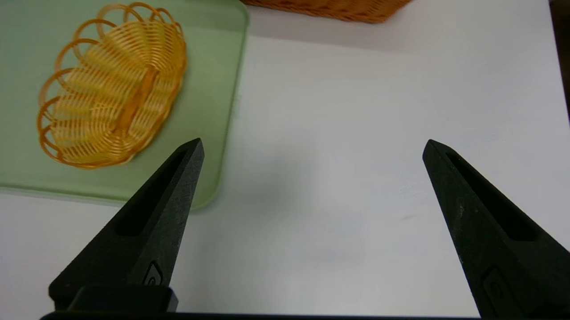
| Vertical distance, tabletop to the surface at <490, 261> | 23 centimetres |
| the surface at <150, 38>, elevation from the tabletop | 3 centimetres |
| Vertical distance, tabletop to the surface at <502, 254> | 23 centimetres |
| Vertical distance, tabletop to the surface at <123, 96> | 2 centimetres |
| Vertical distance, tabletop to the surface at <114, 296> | 24 centimetres |
